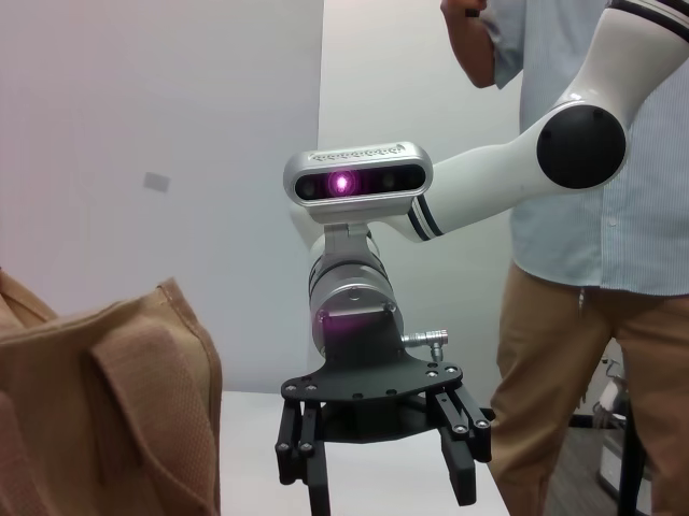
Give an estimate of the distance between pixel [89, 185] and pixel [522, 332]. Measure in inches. Somewhere around 28.9in.
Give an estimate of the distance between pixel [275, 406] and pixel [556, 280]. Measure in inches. Somewhere around 19.5in.
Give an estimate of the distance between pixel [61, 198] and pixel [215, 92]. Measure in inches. Somewhere around 9.4in.
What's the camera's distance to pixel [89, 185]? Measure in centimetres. Around 83.8cm.
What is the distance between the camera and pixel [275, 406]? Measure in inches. Depth: 32.6in.
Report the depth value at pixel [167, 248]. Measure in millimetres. Roughly 854mm.
